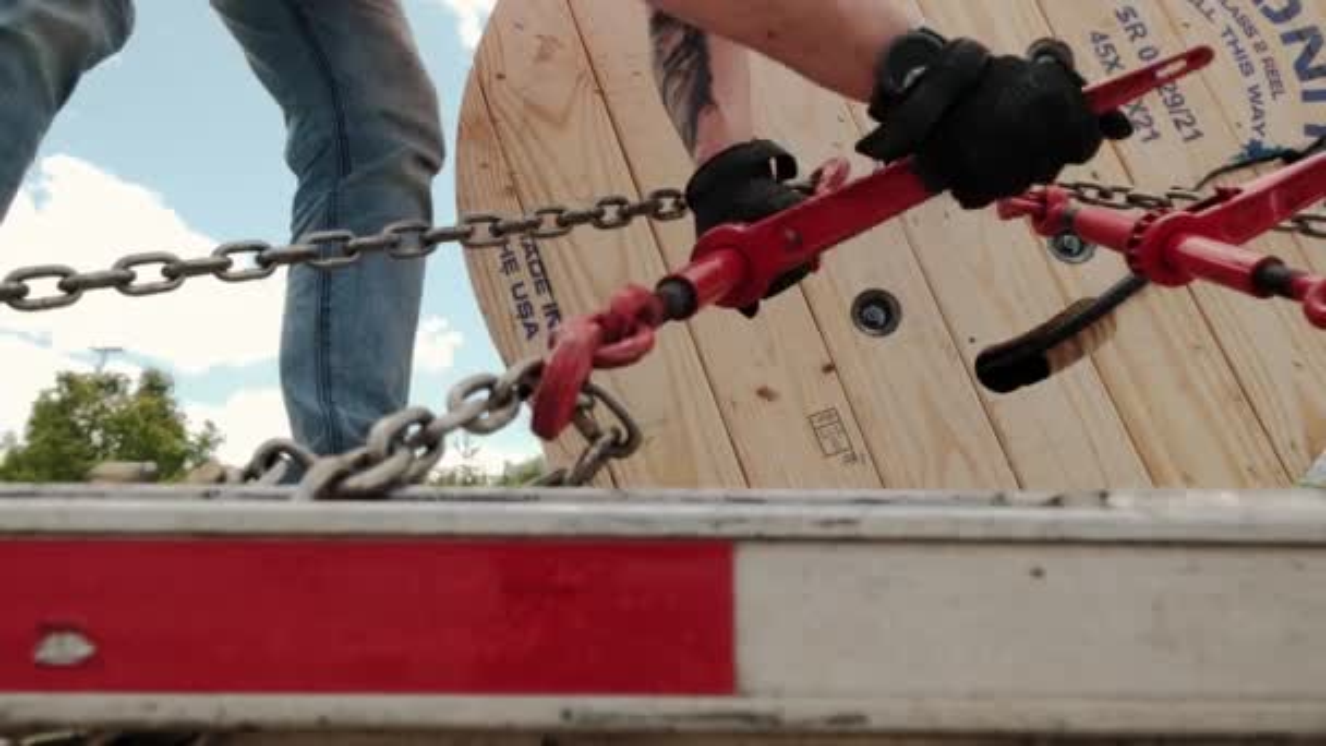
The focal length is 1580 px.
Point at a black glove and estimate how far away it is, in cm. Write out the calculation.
Position in the image: (984, 116)
Opposite edges: (871, 103), (1130, 134)
Size in pixels = sqrt((1130 - 871)^2 + (134 - 103)^2) = 261 px
Physical size ≈ 18.4 cm
Distance from the camera = focal length * physical size / size in pixels = 1580 * 18.4 / 261 = 111.4 cm
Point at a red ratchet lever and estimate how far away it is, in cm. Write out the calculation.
Position in the image: (768, 256)
Opposite edges: (539, 387), (1207, 46)
Size in pixels = sqrt((1207 - 539)^2 + (387 - 46)^2) = 750 px
Physical size ≈ 55.2 cm
Distance from the camera = focal length * physical size / size in pixels = 1580 * 55.2 / 750 = 116.3 cm
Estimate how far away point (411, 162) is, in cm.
147.5
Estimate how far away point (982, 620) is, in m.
0.771
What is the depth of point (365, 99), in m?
1.459
